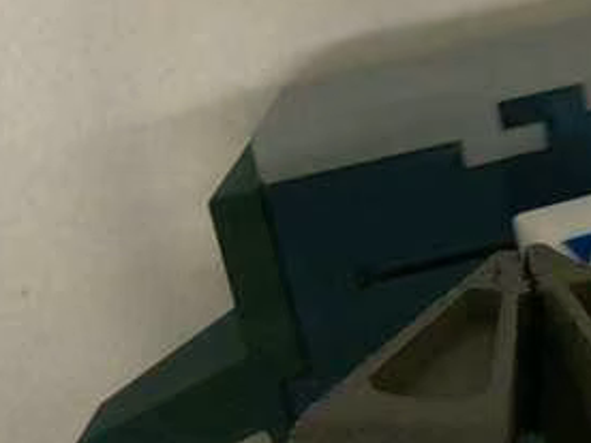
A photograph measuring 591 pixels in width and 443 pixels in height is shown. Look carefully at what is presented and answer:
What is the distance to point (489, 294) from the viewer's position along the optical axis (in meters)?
0.115

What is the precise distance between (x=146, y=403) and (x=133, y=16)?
10.9 centimetres

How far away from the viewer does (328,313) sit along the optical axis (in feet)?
0.586

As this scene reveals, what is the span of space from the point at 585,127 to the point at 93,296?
0.510 feet

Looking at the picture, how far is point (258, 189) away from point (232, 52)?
8.9cm

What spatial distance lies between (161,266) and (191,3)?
0.073 metres

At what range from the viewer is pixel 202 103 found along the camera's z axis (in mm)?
257

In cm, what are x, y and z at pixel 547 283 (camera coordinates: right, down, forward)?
(3.3, 0.8, 11.8)

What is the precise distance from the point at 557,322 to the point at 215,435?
3.66 inches

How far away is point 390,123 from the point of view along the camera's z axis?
0.555 feet

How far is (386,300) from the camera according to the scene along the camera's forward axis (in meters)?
0.177

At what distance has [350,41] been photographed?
250 mm

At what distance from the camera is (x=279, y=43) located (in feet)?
0.826

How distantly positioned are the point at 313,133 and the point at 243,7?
0.091 m

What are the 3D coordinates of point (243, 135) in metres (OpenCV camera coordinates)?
(-0.013, -0.024, 0.258)

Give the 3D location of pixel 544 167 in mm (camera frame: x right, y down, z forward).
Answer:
(47, -10, 169)

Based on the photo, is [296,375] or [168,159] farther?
[168,159]

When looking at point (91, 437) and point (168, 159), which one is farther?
point (168, 159)

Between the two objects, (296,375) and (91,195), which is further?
(91,195)

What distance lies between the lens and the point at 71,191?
265 mm

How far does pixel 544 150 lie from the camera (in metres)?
0.168
